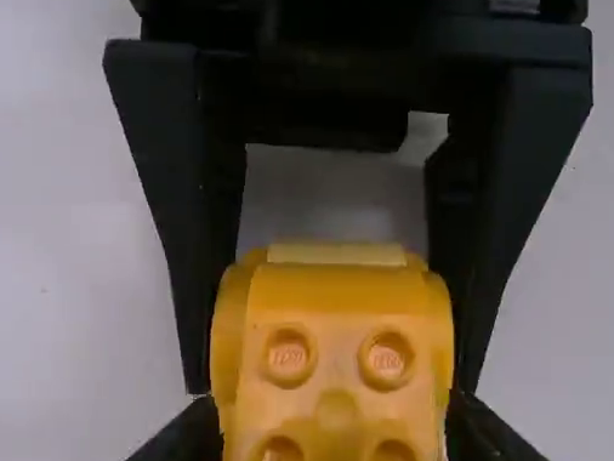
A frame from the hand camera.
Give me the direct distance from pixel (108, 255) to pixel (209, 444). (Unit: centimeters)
8.6 cm
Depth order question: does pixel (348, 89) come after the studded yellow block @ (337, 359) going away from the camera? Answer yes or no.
Yes
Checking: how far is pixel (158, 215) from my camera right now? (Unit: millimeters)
106 mm
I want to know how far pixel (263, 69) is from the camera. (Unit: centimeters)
10.6 cm
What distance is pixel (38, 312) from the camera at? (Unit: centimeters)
14.3 cm
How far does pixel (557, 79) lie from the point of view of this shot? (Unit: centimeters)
9.3 cm
